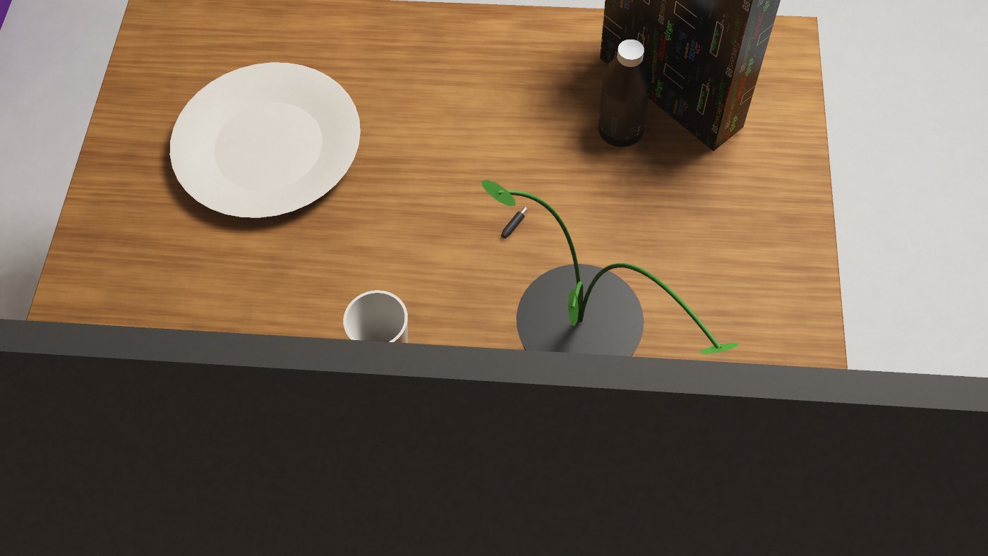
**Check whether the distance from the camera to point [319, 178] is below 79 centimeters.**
no

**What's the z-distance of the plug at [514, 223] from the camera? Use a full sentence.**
The plug at [514, 223] appears at a camera distance of 129 centimeters.

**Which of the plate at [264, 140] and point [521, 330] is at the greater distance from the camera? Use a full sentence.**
Seen from the camera, of the plate at [264, 140] and point [521, 330] the further one is the plate at [264, 140].

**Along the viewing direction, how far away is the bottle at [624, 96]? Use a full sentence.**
The camera is separated from the bottle at [624, 96] by 126 centimeters.

